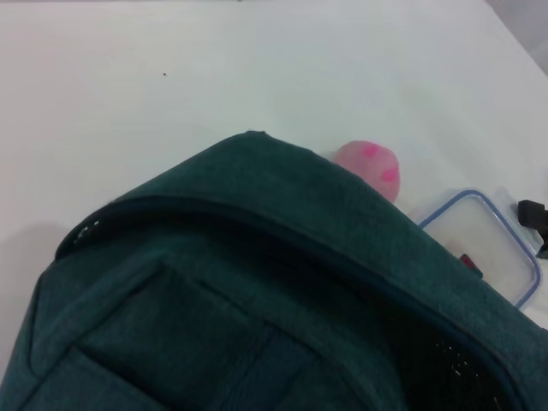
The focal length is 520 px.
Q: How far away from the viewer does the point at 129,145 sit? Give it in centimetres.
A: ~35.7 centimetres
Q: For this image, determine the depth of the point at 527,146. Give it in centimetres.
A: ~64.0 centimetres
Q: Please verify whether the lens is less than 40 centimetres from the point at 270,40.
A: no
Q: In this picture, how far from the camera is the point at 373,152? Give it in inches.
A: ~16.7 inches
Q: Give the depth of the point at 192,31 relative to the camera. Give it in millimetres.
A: ~448 millimetres
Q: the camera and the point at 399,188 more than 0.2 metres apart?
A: yes
